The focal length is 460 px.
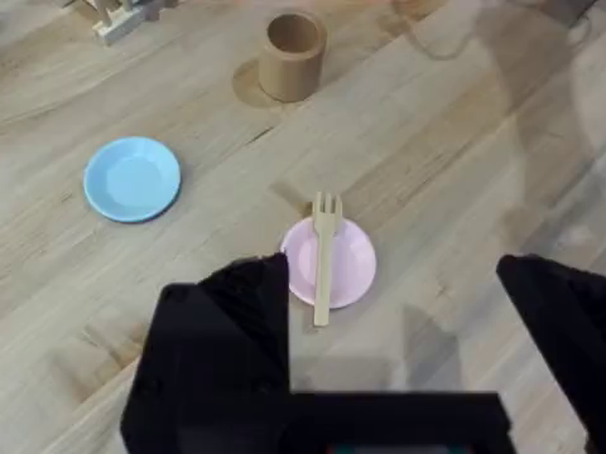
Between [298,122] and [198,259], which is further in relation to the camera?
[298,122]

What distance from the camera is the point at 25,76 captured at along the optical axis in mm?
420

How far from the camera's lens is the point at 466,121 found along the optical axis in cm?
45.0

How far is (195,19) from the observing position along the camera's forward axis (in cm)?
46.3

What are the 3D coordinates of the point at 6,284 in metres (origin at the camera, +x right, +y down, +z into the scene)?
(-0.231, 0.045, 0.352)

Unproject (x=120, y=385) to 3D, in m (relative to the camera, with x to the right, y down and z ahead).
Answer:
(-0.135, 0.117, 0.334)

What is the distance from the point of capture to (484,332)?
37.6 cm

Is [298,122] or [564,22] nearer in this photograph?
[298,122]

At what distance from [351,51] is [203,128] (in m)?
0.172

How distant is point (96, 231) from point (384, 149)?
26.3cm

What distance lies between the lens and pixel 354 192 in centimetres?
41.1

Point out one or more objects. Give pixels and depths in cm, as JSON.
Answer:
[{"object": "fork", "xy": [323, 256], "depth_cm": 37.4}, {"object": "light-blue plate", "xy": [133, 179], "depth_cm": 39.0}, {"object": "container", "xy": [294, 56], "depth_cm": 38.7}, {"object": "pink plate", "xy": [347, 264], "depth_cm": 38.0}]

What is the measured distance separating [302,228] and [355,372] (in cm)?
12.1

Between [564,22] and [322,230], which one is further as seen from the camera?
[564,22]

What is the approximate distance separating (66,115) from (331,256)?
10.63 inches

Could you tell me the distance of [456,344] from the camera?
370mm

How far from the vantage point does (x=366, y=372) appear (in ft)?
1.164

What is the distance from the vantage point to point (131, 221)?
0.370m
